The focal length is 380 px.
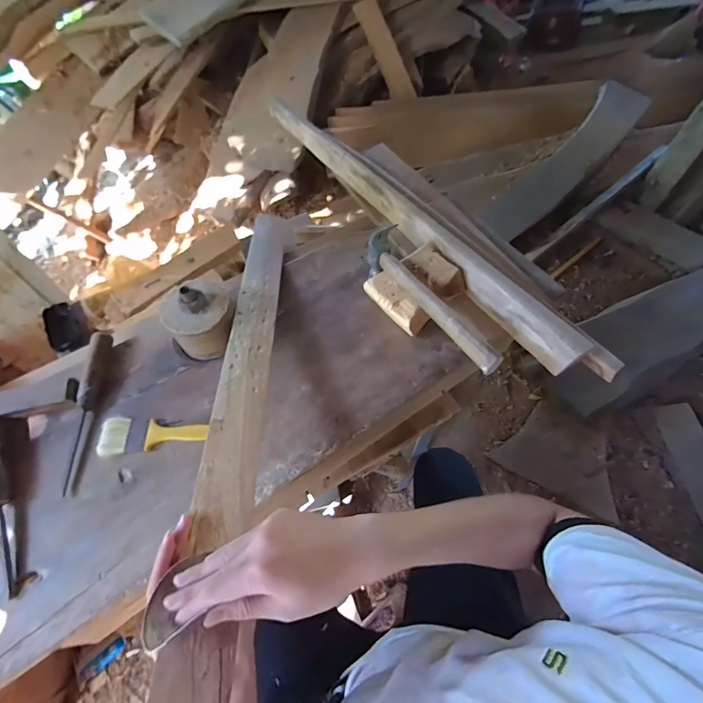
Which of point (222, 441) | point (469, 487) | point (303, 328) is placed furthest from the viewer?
point (469, 487)

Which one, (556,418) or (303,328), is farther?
(556,418)

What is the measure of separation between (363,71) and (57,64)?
140.4cm

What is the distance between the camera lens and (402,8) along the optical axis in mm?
2013

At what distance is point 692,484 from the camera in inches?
43.36

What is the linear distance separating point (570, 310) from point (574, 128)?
41.12 inches

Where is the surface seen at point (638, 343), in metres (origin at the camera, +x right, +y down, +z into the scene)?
(1.116, -0.031, 1.468)

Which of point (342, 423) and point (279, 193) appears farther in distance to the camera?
point (279, 193)

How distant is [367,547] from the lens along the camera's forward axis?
33.1cm

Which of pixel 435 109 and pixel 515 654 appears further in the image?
pixel 435 109

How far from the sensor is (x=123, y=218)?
83.41 inches

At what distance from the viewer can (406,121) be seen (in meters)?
2.100

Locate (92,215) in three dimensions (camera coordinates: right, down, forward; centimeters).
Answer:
(-139.5, -73.5, 203.1)

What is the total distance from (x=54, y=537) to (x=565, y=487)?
123.3cm

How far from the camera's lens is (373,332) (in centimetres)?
60.3

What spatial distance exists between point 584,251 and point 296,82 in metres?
1.466

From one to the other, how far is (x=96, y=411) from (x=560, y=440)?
4.055ft

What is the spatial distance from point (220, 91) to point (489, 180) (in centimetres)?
150.7

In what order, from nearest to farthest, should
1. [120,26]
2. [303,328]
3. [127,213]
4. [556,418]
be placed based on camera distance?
[303,328]
[556,418]
[120,26]
[127,213]

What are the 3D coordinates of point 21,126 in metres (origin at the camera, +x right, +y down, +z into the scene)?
(-1.383, -0.943, 1.580)

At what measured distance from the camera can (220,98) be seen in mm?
2027

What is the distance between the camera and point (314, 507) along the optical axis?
1.132m

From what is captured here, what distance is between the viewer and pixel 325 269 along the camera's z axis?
2.247ft
